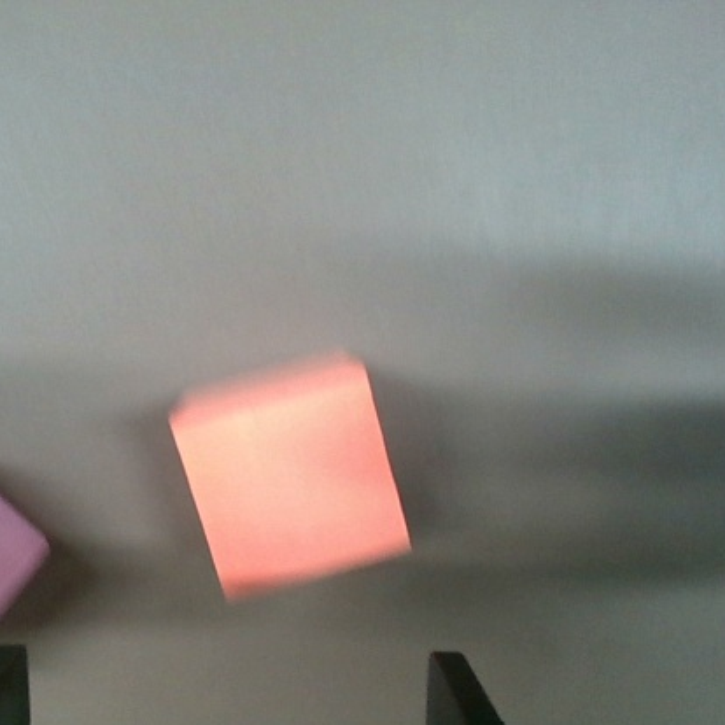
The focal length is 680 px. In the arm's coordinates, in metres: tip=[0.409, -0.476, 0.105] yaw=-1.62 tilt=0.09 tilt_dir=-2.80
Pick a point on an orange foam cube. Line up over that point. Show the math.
Orange foam cube: at (289, 477)
Spot straight below the gripper: (233, 595)
Gap right in the image: about 0.018 m
Gap up in the image: about 0.038 m
Image right, in the arm's axes = (cos(yaw), sin(yaw)) = (cos(-1.62), sin(-1.62)) = (-0.049, -0.999)
Image up, in the arm's axes = (-sin(yaw), cos(yaw)) = (0.999, -0.049)
Move = gap right * image right + gap up * image up = 0.018 * (-0.049, -0.999) + 0.038 * (0.999, -0.049) = (0.037, -0.020) m
Target = tip + move = (0.409, -0.476) + (0.037, -0.020) = (0.446, -0.496) m
Length of the move = sqrt(0.037^2 + (-0.020)^2) = 0.042 m
Lined up to begin with (within 0.02 m)? 0.042 >= 0.02, so no
